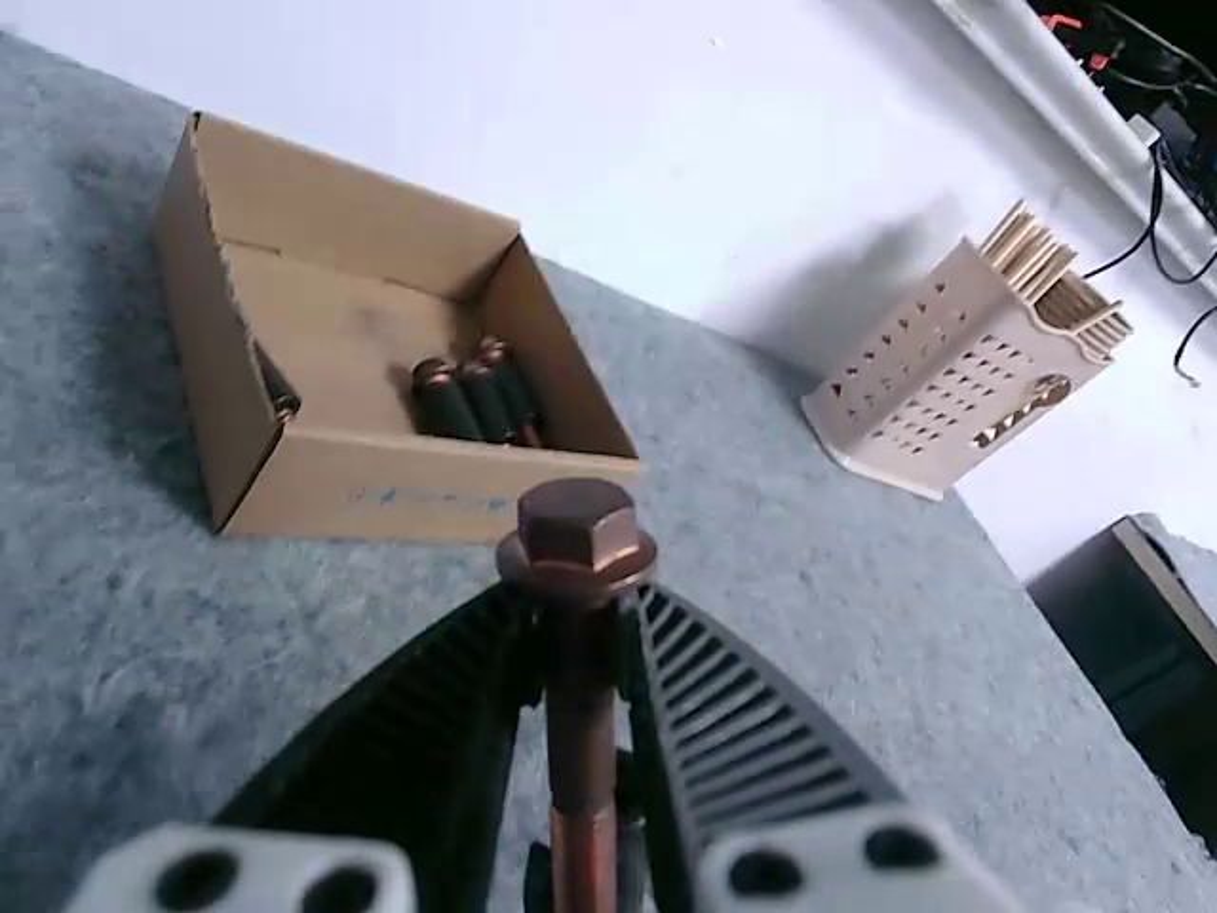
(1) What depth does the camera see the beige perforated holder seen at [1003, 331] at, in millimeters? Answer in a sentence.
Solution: The depth of the beige perforated holder seen at [1003, 331] is 544 mm.
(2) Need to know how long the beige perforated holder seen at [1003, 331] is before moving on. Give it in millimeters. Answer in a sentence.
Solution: In the real world, the longest dimension of the beige perforated holder seen at [1003, 331] is about 197 mm.
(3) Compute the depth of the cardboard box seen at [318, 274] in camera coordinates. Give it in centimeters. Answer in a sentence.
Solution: Looking through the camera, the cardboard box seen at [318, 274] is about 38 cm away.
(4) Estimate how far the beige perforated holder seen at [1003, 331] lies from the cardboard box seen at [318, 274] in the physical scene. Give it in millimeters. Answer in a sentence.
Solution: In the real scene, the cardboard box seen at [318, 274] and the beige perforated holder seen at [1003, 331] are separated by 412 mm, point to point.
